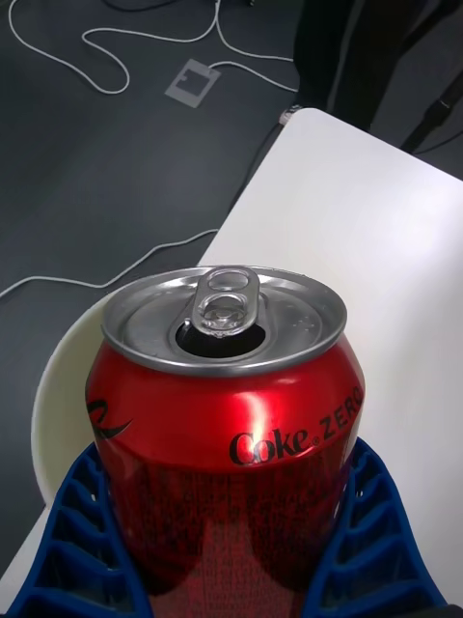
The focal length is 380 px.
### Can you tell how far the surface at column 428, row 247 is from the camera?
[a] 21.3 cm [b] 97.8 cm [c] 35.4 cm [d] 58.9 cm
d

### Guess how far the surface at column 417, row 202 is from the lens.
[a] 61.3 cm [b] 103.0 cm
a

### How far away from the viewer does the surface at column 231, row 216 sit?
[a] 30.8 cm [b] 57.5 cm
b

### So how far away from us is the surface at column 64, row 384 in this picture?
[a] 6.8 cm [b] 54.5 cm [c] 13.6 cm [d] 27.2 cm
d

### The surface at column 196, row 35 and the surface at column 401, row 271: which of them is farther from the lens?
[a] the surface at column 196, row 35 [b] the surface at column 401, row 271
a

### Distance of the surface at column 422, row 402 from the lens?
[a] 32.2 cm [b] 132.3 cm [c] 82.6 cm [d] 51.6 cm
d

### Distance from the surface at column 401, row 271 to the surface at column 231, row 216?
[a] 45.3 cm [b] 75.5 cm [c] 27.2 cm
c

